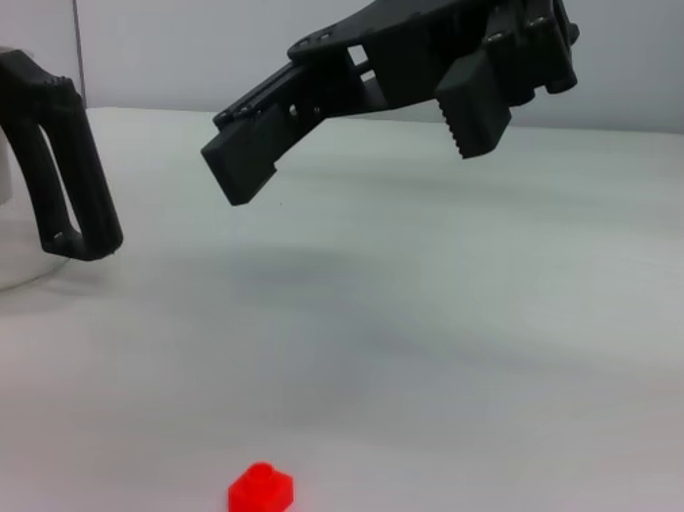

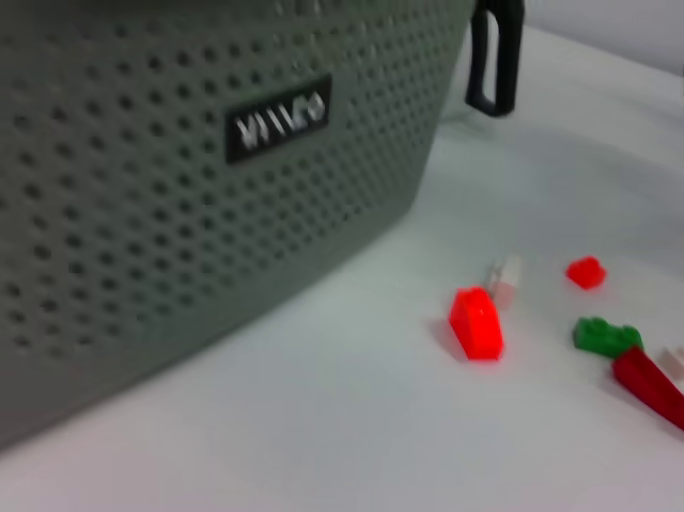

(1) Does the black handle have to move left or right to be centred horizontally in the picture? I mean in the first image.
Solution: Right.
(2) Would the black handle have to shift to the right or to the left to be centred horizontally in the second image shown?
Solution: Left.
